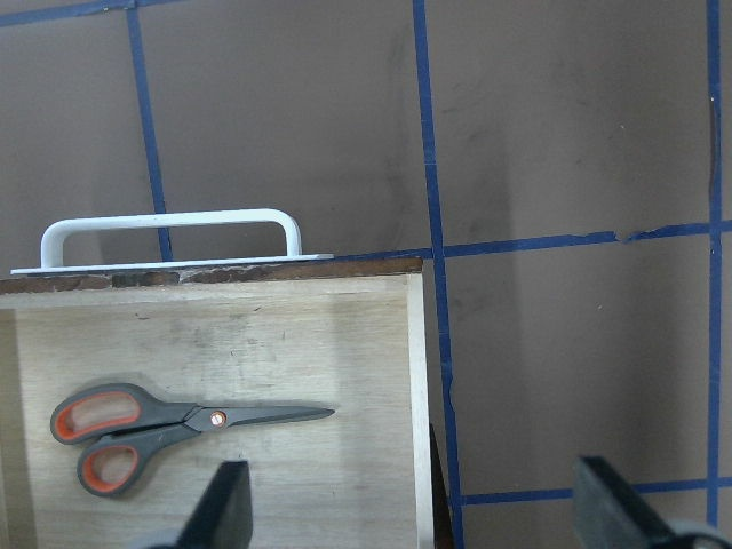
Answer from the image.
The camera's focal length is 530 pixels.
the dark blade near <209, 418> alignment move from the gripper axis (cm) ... left: 12.4, down: 6.2
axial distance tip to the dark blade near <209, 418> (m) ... 0.208
